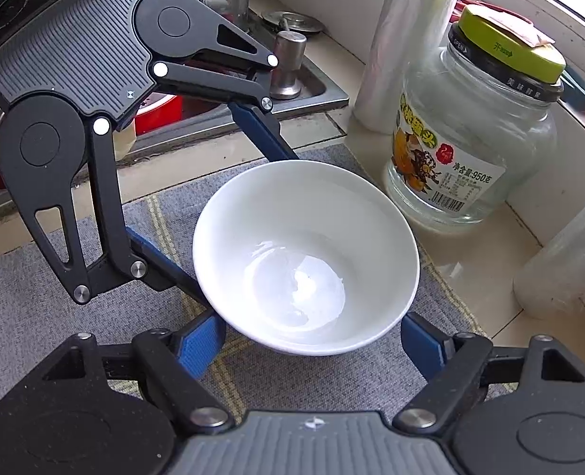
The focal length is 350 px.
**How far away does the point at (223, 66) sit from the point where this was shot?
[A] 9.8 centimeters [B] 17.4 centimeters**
B

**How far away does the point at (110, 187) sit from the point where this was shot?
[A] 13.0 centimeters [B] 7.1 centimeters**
A

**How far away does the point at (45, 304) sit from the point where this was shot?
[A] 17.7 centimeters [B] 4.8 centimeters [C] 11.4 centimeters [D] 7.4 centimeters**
A

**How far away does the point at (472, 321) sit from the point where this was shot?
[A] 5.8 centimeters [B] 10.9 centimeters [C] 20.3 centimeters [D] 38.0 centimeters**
C

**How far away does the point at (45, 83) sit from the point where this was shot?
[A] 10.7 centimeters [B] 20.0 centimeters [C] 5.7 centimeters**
A

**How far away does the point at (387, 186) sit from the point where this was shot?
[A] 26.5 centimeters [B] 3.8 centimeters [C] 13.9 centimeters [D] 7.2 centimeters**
A

